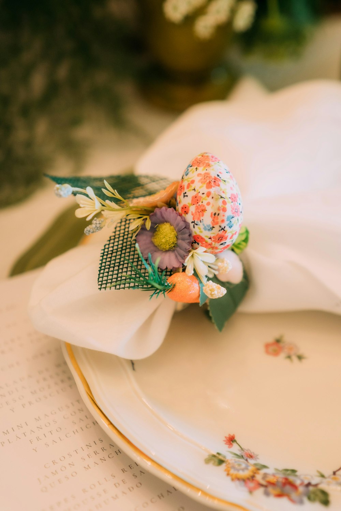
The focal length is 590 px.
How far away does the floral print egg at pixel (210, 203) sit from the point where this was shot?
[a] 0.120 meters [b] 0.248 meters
b
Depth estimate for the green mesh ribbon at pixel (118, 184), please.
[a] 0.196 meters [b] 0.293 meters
b
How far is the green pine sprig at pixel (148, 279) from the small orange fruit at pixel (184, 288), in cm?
1.7 centimeters
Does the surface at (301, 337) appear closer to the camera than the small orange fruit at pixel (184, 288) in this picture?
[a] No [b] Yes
a
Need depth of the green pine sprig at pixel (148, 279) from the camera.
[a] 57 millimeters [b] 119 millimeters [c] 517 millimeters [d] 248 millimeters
d
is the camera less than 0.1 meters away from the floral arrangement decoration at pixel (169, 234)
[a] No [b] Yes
a
